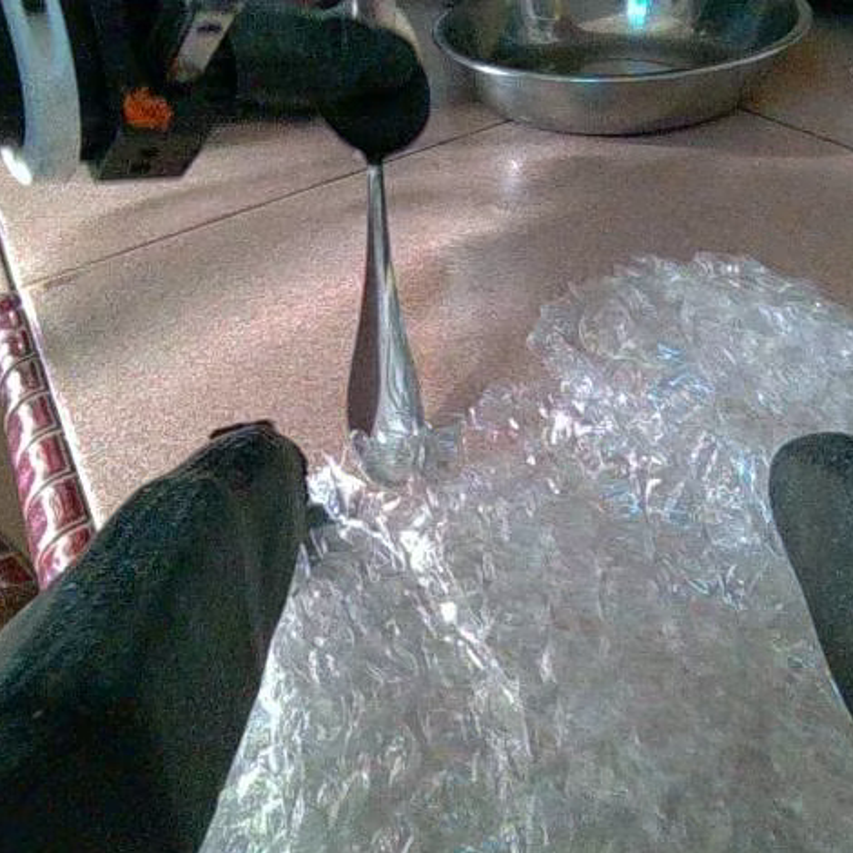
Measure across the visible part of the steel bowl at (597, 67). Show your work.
Actual span ≈ 12.3 cm
Edge pixels: (463, 67), (768, 67)
Span in the image = 768 − 463 = 305 px
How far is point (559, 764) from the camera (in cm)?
9.0
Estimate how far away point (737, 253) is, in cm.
21.9
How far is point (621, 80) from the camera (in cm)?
27.4
